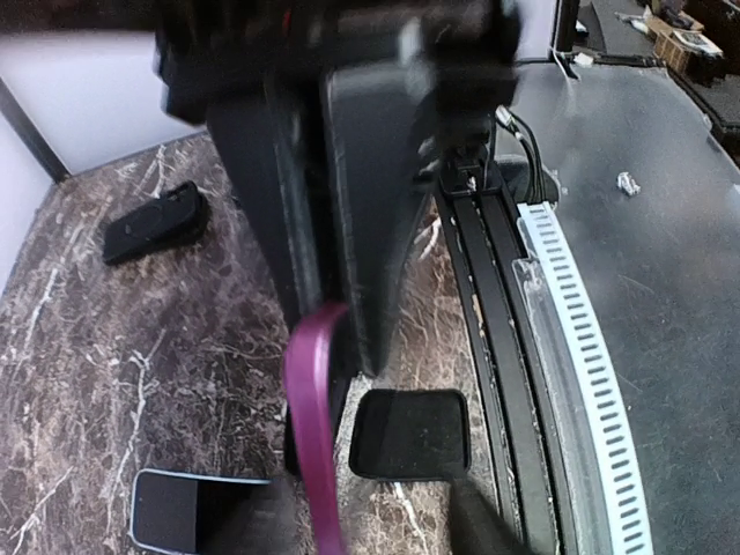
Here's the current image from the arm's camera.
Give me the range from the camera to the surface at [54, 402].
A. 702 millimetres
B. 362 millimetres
B.

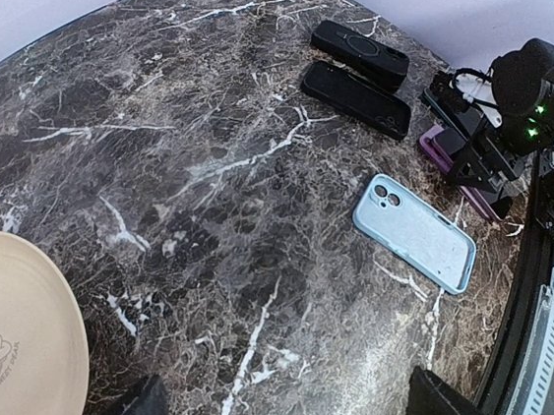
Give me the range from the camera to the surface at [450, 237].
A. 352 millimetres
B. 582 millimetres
A.

